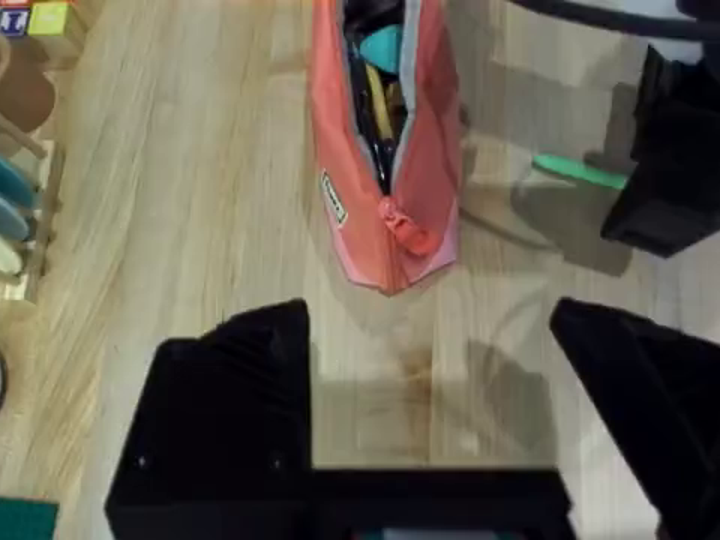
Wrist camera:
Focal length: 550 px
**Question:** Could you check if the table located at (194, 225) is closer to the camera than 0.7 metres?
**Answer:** yes

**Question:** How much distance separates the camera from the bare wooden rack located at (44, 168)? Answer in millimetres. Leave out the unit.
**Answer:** 398

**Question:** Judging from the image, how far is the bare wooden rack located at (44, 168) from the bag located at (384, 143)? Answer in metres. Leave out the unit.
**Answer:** 0.259

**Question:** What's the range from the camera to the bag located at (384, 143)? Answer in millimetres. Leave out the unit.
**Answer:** 373

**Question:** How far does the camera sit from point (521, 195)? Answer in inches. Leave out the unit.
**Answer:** 15.7

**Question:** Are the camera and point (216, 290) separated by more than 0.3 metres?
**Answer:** yes

